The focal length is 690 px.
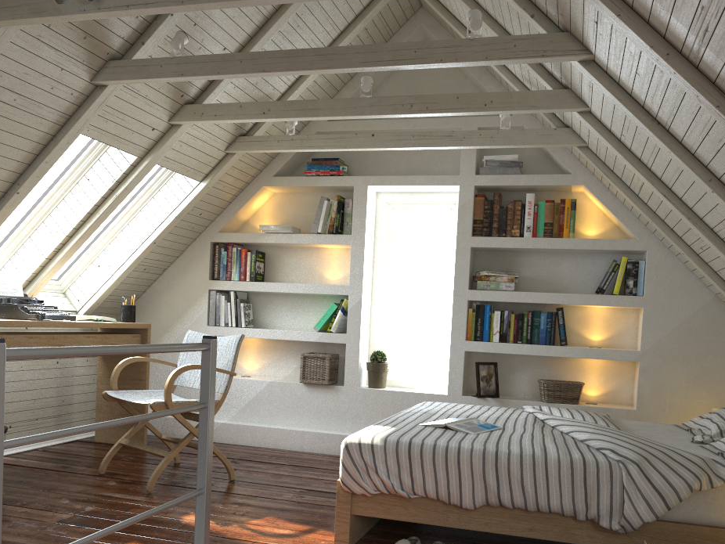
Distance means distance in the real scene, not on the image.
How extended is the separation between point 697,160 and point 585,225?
1924mm

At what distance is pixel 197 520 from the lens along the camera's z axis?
6.34ft

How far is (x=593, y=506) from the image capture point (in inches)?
88.6

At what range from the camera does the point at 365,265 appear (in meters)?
4.58

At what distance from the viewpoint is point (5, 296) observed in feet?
12.2

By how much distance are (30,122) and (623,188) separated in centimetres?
286

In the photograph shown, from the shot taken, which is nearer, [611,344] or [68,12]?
[68,12]

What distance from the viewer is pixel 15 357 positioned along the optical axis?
1.29 m

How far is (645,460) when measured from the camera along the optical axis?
2252 mm

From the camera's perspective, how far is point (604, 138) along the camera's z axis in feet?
10.3

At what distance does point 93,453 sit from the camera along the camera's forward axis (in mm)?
4122

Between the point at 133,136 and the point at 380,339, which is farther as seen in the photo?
the point at 380,339

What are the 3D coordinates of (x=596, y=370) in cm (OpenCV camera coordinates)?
(147, 62, 425)

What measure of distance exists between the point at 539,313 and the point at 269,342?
1903 mm

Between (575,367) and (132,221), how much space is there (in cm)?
297

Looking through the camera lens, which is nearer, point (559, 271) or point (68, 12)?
point (68, 12)

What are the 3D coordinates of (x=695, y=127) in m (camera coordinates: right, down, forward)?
(1.06, -0.46, 2.24)

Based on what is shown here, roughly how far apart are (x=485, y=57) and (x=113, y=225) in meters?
2.80

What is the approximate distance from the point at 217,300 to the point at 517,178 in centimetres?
218

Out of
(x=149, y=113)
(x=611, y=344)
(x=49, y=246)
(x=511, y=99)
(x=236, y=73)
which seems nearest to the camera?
(x=236, y=73)

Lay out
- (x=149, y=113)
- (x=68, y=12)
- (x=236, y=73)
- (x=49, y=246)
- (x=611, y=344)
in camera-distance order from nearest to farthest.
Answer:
(x=68, y=12) < (x=236, y=73) < (x=149, y=113) < (x=49, y=246) < (x=611, y=344)

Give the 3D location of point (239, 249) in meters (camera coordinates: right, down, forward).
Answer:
(-0.85, -0.15, 4.85)

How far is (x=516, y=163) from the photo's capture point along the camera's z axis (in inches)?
170
